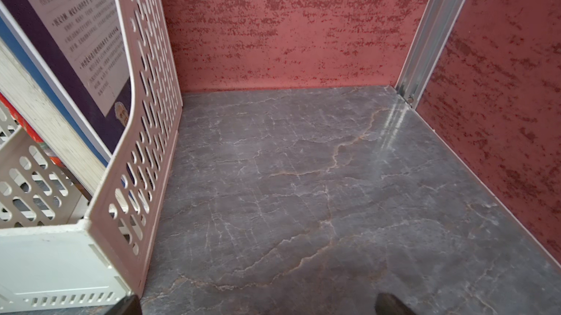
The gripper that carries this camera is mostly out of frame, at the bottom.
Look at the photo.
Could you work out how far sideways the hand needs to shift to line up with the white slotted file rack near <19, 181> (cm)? left: 19
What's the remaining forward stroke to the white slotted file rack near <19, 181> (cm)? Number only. 11
